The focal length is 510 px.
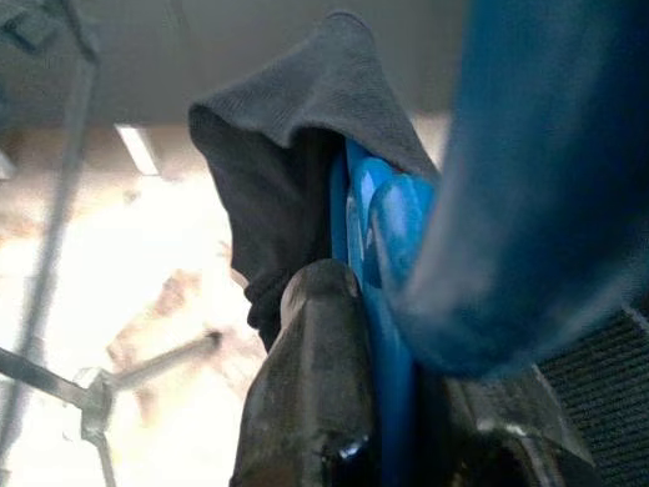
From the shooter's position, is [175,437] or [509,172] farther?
[175,437]

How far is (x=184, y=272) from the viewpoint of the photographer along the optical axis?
1060 millimetres

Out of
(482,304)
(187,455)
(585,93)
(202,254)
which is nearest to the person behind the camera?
(585,93)

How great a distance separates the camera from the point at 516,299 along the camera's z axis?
0.07 m

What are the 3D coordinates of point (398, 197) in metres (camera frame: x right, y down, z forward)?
(0.012, -0.007, 0.083)

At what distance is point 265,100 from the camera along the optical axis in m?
0.14

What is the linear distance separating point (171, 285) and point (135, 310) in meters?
0.09

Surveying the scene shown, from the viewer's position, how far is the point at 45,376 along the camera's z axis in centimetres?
47.8

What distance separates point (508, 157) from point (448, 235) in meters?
0.02

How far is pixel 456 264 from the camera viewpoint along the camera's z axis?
7.6 cm

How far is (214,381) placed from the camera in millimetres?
899

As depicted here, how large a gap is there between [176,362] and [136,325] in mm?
133

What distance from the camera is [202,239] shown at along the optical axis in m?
1.12

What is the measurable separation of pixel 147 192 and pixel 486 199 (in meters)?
1.25

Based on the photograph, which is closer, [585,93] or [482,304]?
[585,93]

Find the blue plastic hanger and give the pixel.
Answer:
(383, 322)

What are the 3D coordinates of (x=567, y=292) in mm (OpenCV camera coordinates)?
(33, 7, 71)

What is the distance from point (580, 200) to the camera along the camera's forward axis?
0.06m
